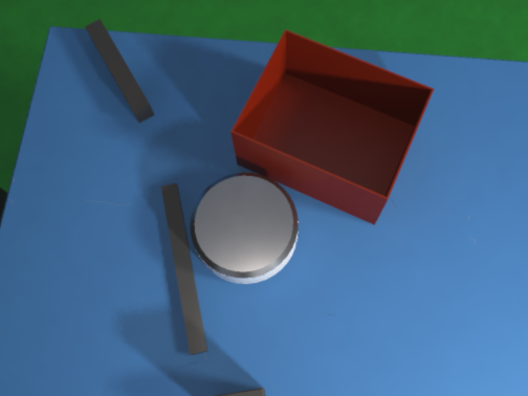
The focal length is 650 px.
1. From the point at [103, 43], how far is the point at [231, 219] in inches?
8.0 inches
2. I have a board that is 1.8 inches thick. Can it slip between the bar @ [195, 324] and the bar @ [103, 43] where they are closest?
yes
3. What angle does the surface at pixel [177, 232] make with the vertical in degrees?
90 deg
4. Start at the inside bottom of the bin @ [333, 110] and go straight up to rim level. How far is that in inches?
2.9 inches
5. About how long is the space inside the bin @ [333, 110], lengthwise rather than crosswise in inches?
4.9 inches
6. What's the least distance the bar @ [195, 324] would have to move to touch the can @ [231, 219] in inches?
0.2 inches
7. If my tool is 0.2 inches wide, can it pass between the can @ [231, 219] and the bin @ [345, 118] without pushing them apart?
yes
